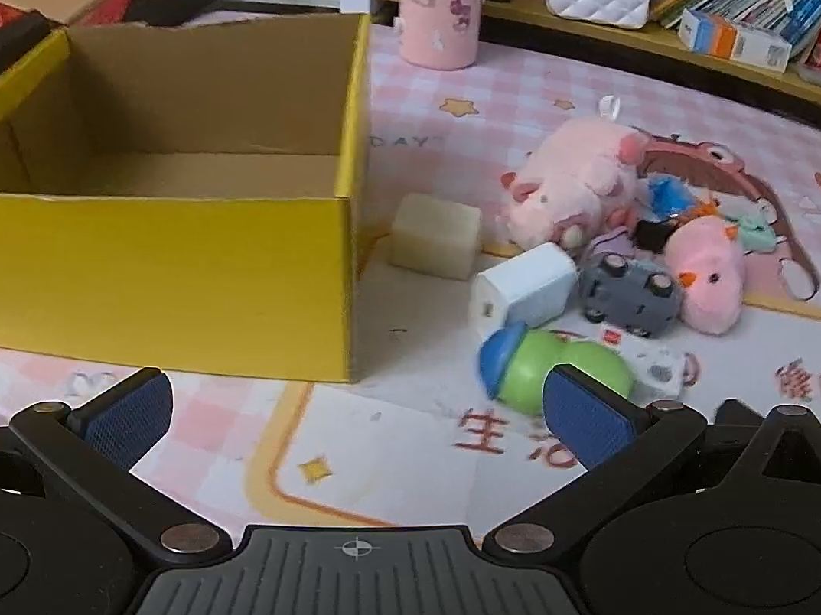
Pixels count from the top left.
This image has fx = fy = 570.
Which is more close to camera, the pale foam block at pixel column 434, row 234 or the yellow cardboard box at pixel column 144, row 241?
Answer:
The yellow cardboard box is the nearer one.
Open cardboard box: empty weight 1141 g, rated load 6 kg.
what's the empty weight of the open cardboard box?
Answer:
The open cardboard box weighs 1141 g empty.
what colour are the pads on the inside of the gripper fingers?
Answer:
Dark blue
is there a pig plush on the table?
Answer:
Yes, there is.
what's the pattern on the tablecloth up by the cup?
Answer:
It has a pink and white check with small stars printed on it.
For a two-finger grasp, how wide is the pale foam block at pixel column 434, row 234 (cm)?
Answer:
5.4 centimeters or so.
